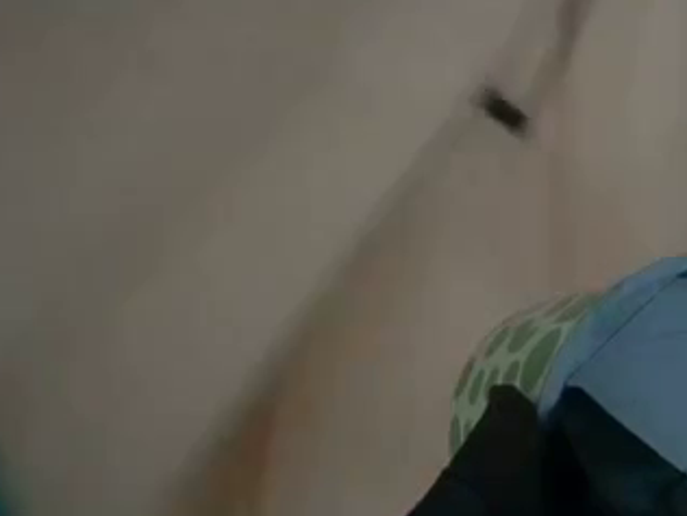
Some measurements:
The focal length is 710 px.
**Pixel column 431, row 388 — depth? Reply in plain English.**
Measured from the camera, pixel column 431, row 388 is 0.304 meters away.

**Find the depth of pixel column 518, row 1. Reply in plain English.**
The camera's distance to pixel column 518, row 1 comes out to 0.345 meters.

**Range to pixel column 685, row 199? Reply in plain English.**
As far as I can tell, pixel column 685, row 199 is 0.317 meters from the camera.

